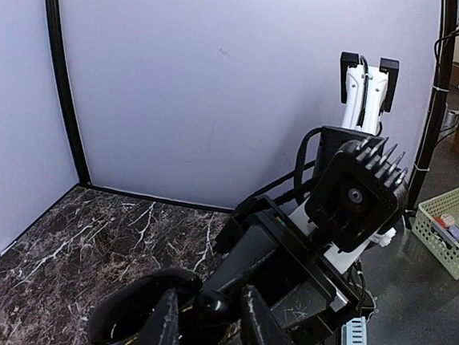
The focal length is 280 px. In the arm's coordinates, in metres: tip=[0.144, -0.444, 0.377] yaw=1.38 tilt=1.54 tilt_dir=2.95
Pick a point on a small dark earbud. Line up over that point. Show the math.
Small dark earbud: at (212, 305)
Spot straight below the gripper: (211, 318)
Offset right in the picture ~ 0.000 m
Offset up in the picture ~ -0.001 m
Picture right, in the arm's axes = (cos(yaw), sin(yaw)) = (cos(1.38), sin(1.38)) = (0.190, 0.982)
Picture up, in the arm's axes = (-sin(yaw), cos(yaw)) = (-0.982, 0.190)
Move = offset right * picture right + offset up * picture up = 0.000 * (0.190, 0.982) + (-0.001) * (-0.982, 0.190) = (0.001, 0.000) m
Goal = tip + move = (0.144, -0.444) + (0.001, 0.000) = (0.145, -0.444) m
Distance to move = sqrt(0.001**2 + 0.000**2) = 0.001 m
Lined up to begin with (within 0.02 m)? 0.001 < 0.02, so yes
